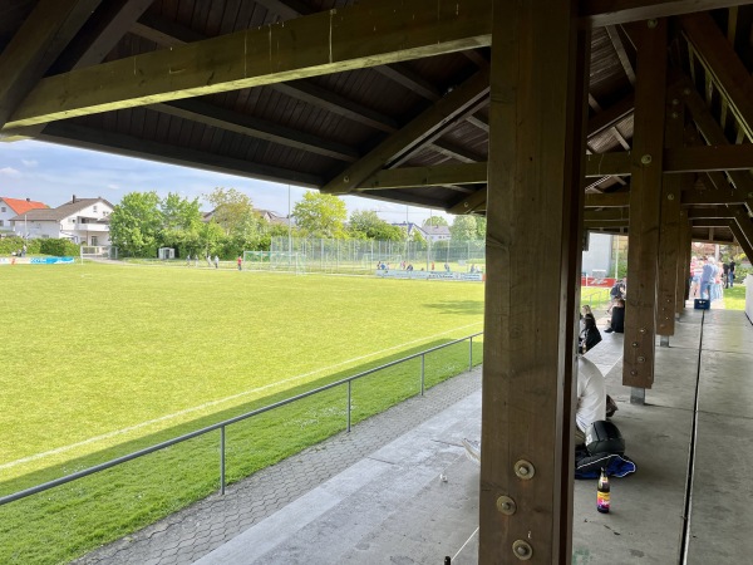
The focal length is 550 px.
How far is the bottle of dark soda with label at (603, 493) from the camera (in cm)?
427.0
